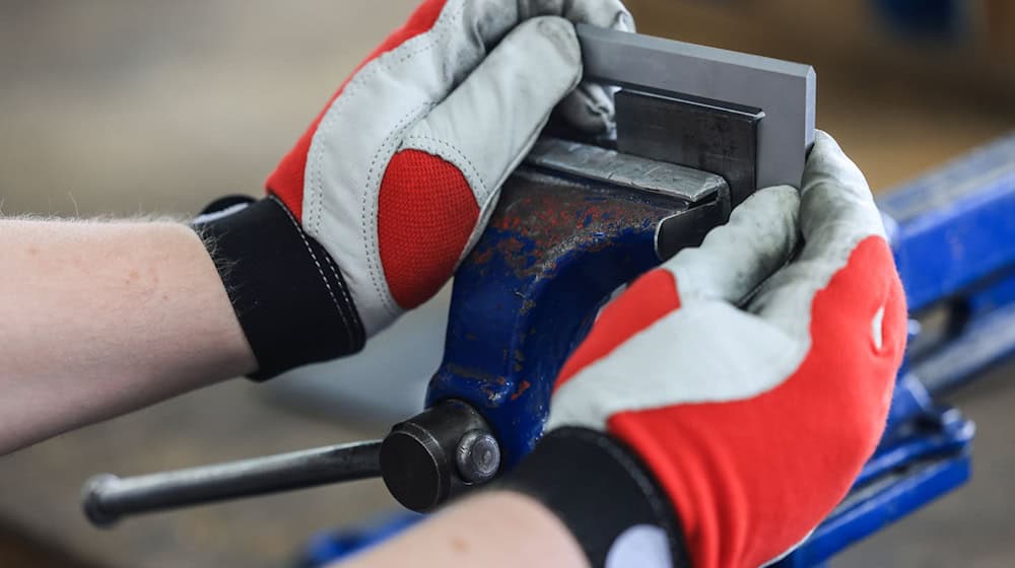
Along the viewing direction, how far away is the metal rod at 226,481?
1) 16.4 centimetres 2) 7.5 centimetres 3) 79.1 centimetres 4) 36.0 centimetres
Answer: 3) 79.1 centimetres
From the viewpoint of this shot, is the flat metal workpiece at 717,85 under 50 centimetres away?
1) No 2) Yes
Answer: 1) No
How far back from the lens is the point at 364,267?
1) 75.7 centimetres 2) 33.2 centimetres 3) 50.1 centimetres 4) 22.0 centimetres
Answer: 1) 75.7 centimetres
